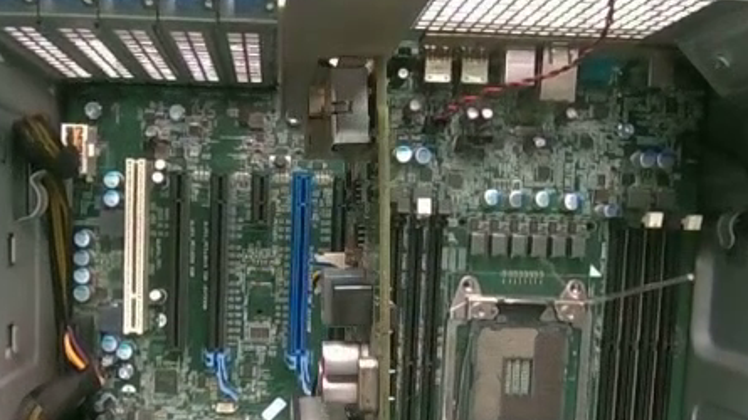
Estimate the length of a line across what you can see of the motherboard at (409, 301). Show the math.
Actual size: about 31.6 cm
Endpoints: (75, 288), (688, 312)
Size in the image = sqrt((688 - 75)^2 + (312 - 288)^2) = 613 px
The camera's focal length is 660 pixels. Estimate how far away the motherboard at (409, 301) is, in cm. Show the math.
Depth = focal length * actual size / size in the image = 660 * 31.6 / 613 = 34.0 cm
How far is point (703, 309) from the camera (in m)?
0.340
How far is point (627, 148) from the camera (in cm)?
33.7
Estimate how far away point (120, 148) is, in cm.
33.1
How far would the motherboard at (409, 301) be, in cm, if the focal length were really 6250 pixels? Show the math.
Depth = focal length * actual size / size in the image = 6250 * 31.6 / 613 = 322.2 cm
